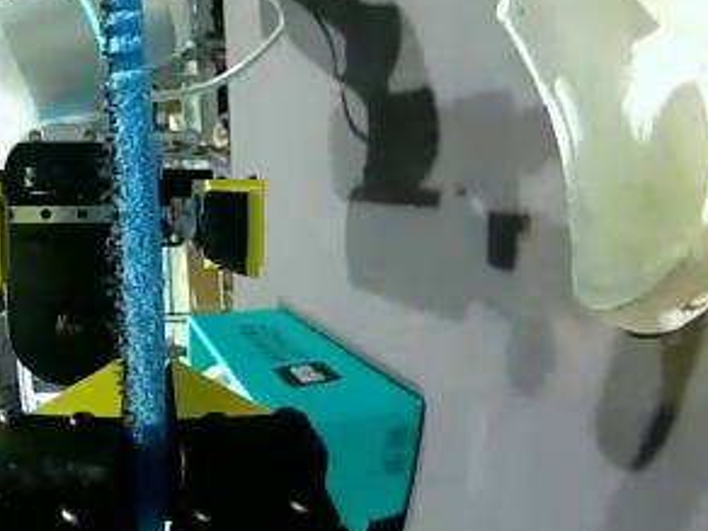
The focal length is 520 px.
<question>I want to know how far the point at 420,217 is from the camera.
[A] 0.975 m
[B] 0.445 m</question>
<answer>B</answer>
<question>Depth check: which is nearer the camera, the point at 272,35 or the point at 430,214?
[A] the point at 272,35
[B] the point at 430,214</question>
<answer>B</answer>
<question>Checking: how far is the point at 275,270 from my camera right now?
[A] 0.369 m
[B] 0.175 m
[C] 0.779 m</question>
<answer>C</answer>
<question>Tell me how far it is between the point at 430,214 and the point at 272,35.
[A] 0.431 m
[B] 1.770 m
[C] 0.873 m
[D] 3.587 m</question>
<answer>A</answer>
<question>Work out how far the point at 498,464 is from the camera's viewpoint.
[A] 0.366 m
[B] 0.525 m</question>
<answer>A</answer>
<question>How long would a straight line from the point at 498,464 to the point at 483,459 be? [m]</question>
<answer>0.016 m.</answer>
